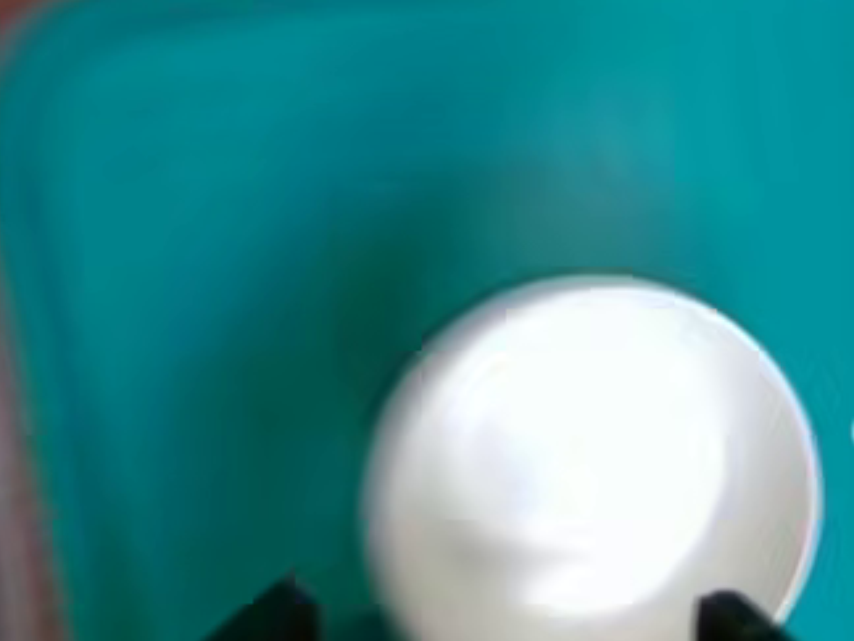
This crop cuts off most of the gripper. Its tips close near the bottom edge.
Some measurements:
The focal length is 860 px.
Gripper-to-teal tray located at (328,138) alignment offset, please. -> 5.6cm left, then 0.6cm up.
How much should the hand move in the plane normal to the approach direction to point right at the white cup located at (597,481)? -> 2.7cm right, then 8.3cm down.
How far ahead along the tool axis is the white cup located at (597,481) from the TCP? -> 13.8cm.
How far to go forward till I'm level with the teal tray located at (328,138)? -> 19.5cm.
